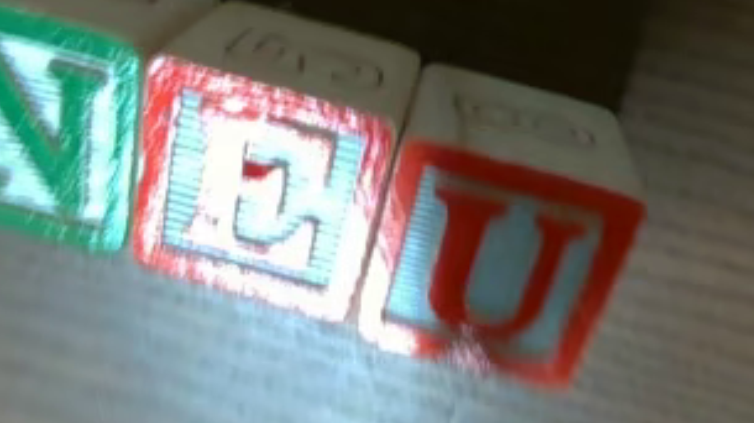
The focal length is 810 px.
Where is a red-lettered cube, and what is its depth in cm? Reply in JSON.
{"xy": [275, 90], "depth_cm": 9.2}
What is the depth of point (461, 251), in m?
0.10
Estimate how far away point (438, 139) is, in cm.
9.3
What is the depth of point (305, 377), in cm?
15.0
